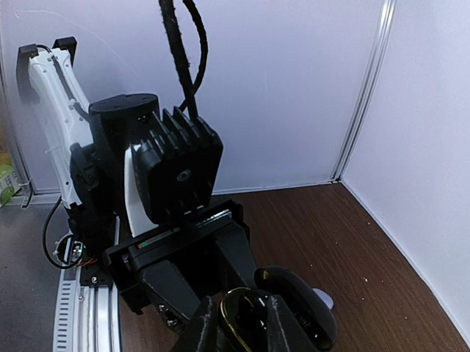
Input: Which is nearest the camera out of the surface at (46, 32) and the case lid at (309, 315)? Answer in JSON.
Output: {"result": "case lid at (309, 315)"}
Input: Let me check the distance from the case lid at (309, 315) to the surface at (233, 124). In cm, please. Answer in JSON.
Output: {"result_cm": 58.6}
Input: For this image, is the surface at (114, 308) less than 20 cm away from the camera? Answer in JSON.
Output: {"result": false}
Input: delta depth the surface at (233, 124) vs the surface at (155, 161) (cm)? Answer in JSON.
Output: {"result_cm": 56.1}
